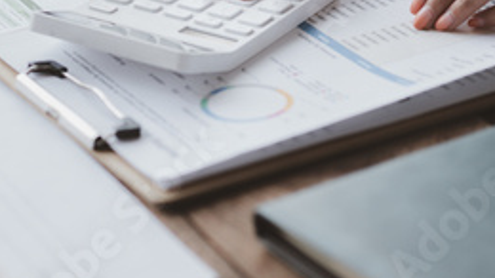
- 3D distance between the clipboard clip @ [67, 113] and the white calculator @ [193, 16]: 11.6 cm.
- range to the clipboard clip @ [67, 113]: 104.1 cm.
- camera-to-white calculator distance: 111.3 cm.
